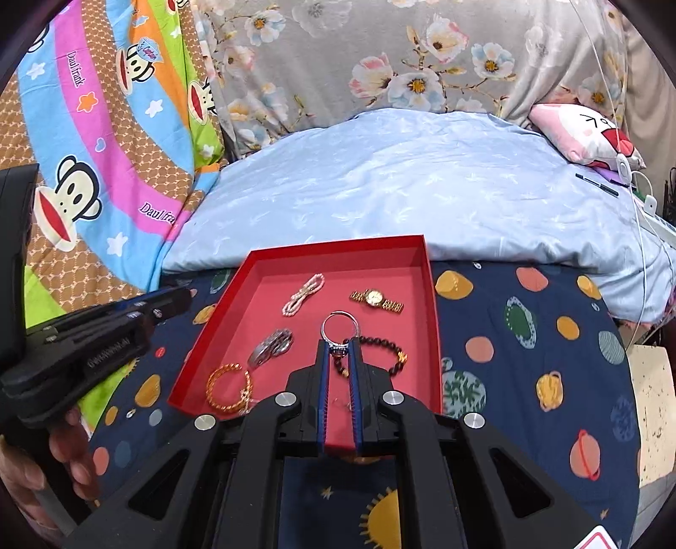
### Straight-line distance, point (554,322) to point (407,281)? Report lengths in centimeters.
Approx. 19.1 cm.

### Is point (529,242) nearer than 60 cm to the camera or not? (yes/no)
Yes.

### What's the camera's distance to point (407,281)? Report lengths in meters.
Approx. 0.316 m.

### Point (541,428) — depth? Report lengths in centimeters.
Approx. 14.9 cm.

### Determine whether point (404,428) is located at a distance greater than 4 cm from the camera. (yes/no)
Yes.

